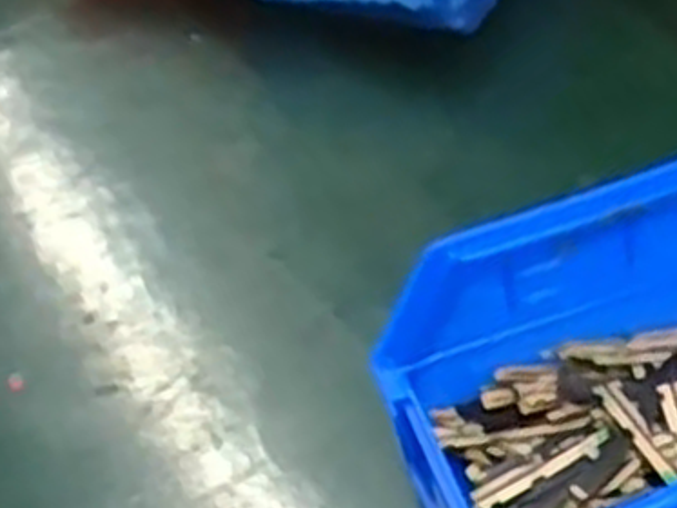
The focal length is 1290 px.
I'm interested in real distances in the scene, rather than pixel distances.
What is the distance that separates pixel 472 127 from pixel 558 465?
0.616 feet

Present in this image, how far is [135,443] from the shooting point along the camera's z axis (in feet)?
1.369

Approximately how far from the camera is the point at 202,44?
1.890 ft

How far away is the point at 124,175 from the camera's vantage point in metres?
0.511

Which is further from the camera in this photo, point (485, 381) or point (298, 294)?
point (298, 294)

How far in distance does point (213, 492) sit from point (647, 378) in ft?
0.444

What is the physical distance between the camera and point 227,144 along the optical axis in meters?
0.523

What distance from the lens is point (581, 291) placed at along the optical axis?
367 millimetres

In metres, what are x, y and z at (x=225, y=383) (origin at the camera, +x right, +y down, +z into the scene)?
(-0.036, 0.042, 0.428)

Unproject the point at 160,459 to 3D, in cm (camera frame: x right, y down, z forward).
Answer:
(-5.5, 6.4, 41.2)

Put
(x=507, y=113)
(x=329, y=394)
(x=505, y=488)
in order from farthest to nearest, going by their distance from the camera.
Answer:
(x=507, y=113) > (x=329, y=394) > (x=505, y=488)

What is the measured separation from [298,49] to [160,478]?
0.220 m

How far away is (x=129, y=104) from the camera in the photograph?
1.830 ft

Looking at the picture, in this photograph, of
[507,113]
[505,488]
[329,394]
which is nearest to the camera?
[505,488]

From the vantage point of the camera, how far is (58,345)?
1.497ft

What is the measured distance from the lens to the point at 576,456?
0.347 meters

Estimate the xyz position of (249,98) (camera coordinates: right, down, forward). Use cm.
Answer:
(-3.6, -6.4, 54.5)

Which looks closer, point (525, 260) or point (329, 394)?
point (525, 260)

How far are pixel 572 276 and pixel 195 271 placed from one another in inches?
6.09

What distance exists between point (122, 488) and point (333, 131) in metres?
0.176

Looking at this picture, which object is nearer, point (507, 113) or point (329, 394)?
point (329, 394)

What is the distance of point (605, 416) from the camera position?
0.354 metres

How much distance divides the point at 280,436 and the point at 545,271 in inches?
4.02
